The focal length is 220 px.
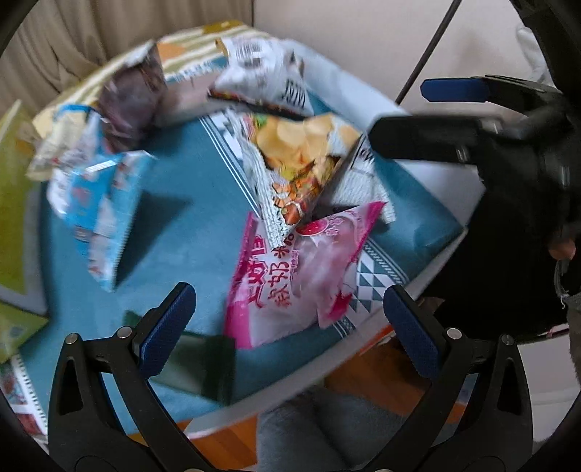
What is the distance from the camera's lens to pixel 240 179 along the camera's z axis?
0.597ft

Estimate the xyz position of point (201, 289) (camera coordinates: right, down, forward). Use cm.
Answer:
(-6.2, 4.6, 14.2)

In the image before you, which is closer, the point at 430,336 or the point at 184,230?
the point at 430,336

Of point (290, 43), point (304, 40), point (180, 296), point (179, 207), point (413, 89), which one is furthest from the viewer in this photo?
point (304, 40)

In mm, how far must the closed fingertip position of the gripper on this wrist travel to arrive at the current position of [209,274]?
59

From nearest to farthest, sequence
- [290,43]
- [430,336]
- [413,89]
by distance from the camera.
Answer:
[430,336], [290,43], [413,89]

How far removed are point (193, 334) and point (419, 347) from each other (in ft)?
0.444

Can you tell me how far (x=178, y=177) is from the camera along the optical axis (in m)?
0.178

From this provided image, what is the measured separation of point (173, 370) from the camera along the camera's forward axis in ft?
0.377

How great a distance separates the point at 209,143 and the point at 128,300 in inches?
6.23

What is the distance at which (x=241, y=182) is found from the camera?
181mm

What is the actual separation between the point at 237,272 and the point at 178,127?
0.173 m

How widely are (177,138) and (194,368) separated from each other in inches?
8.25

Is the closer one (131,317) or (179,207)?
(131,317)

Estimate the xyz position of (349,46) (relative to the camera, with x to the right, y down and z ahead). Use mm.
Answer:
(208, -621, 588)

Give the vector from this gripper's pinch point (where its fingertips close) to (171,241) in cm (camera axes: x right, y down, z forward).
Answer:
(-9.0, -2.0, 2.2)

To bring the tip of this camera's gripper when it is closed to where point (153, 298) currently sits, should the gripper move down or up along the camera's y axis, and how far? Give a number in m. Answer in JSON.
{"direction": "down", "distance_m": 0.020}

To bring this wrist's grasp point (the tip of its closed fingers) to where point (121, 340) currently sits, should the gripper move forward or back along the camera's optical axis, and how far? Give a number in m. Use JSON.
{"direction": "back", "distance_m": 0.076}

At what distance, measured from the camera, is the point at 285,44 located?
0.673 feet

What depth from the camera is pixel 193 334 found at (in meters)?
0.130

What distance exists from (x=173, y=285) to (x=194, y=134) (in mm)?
150

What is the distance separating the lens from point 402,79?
0.536 m

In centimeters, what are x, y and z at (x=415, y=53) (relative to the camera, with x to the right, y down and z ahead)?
(36.5, -49.1, 43.4)

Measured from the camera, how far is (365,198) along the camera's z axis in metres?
0.171

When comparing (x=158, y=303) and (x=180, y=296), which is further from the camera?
(x=158, y=303)

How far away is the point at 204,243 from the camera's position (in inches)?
6.11

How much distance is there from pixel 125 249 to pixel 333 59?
90.0 cm
